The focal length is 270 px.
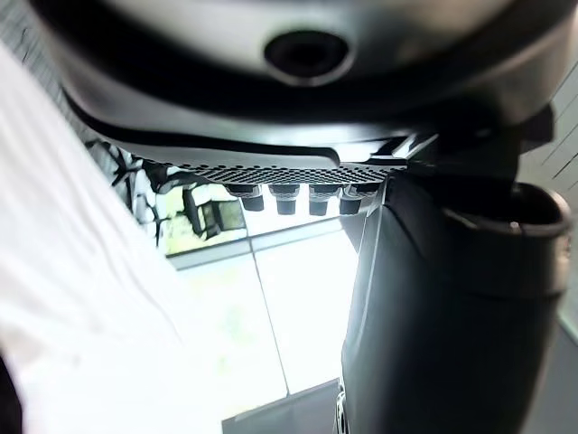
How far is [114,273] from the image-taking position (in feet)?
1.586

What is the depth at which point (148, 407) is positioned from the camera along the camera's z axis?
475 millimetres

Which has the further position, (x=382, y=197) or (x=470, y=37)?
(x=382, y=197)

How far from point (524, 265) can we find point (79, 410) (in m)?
0.448

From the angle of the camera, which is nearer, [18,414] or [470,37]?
[470,37]

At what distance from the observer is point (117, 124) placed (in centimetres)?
5.4

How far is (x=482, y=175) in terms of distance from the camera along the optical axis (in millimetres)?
49

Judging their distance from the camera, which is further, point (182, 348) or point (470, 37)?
point (182, 348)

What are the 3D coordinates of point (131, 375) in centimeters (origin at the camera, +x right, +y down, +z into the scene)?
(-28.1, 23.8, 44.6)

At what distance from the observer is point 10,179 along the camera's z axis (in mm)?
302

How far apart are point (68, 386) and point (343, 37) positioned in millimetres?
433

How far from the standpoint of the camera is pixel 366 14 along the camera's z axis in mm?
36

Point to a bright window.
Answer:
(270, 316)

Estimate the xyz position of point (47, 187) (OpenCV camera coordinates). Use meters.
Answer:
(-0.349, -0.061, 0.368)

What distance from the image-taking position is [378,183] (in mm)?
84

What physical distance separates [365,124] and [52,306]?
1.378 feet

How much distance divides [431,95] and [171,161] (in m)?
0.060

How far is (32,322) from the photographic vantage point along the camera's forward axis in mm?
279
